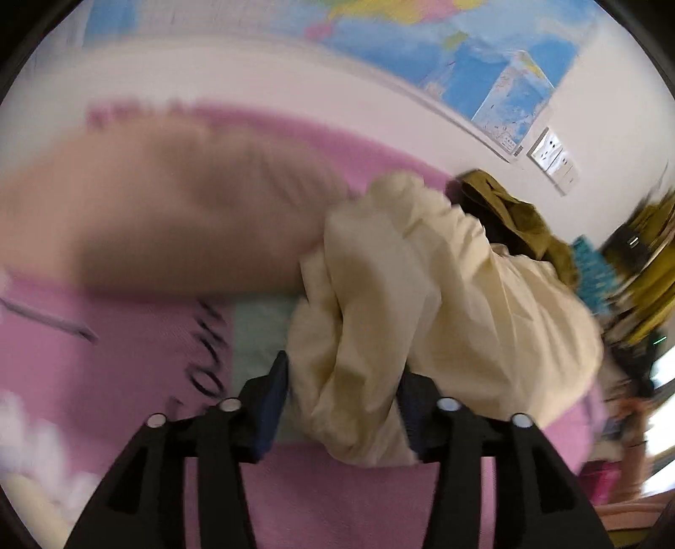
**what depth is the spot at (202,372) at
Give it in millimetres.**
Depth: 132 mm.

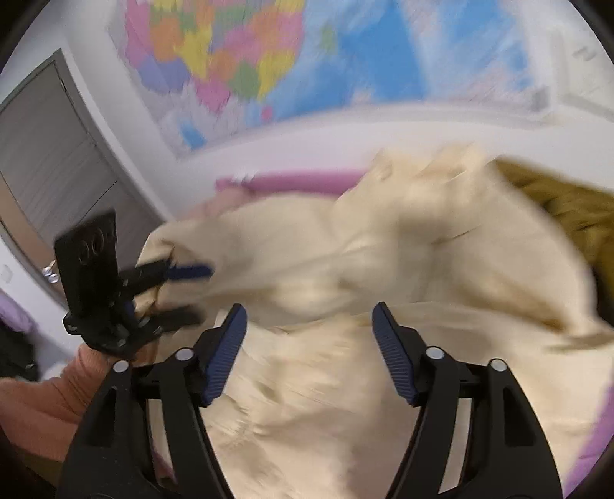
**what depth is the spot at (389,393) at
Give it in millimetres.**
Depth: 150 mm.

